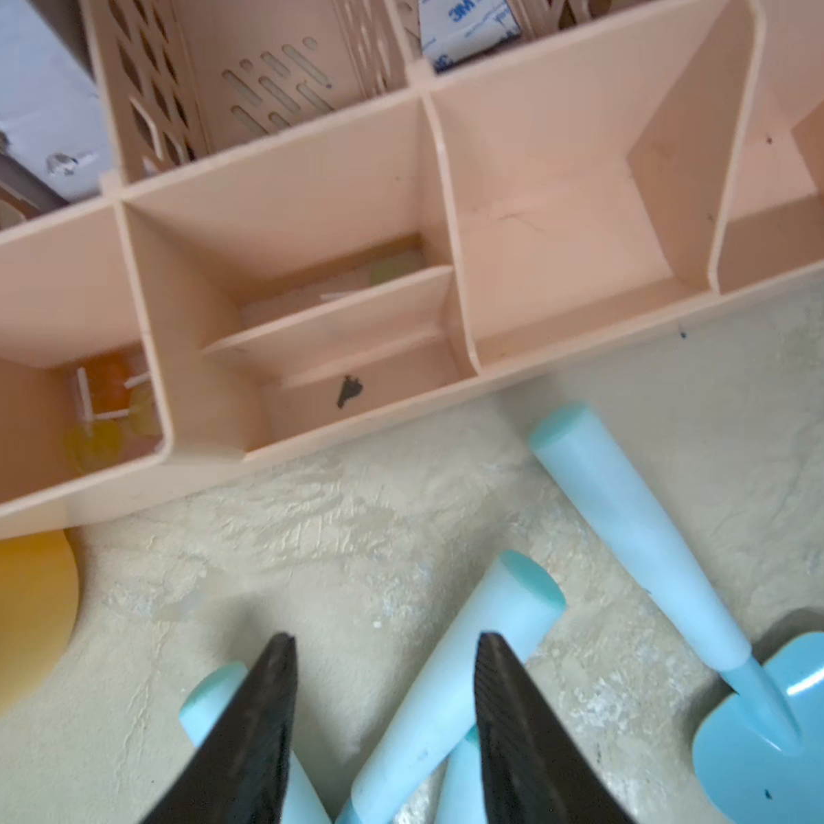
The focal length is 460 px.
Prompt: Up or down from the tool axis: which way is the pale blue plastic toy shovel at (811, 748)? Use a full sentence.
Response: To aim directly at the pale blue plastic toy shovel at (811, 748), the end effector must shift, in its own frame, down.

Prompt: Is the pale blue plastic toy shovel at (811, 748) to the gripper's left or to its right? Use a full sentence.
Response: In the photo, the pale blue plastic toy shovel at (811, 748) is found to the right of the gripper.

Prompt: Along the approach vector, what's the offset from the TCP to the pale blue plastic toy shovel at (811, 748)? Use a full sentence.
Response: The fingertips would draw level with the pale blue plastic toy shovel at (811, 748) after a forward move of 40 mm.

